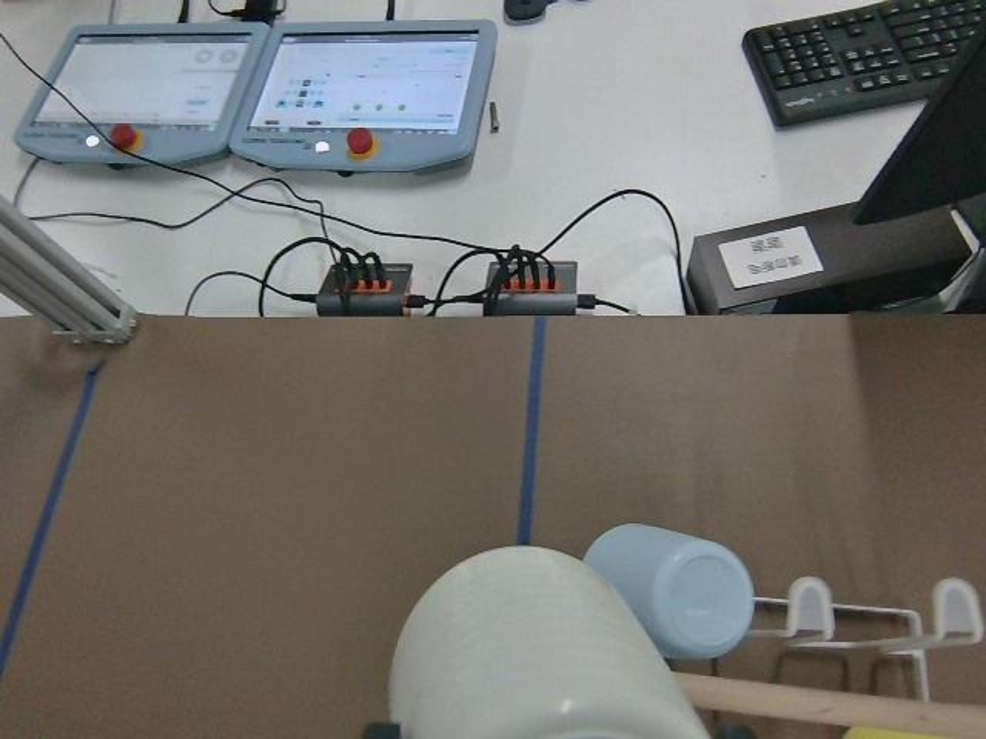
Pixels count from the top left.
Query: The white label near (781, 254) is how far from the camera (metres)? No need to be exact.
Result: 0.65 m
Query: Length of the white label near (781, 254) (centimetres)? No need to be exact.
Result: 8 cm
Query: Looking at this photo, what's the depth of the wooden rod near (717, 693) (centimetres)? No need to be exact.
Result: 33 cm
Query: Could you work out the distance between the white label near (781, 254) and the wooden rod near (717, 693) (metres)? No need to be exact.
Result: 0.44 m
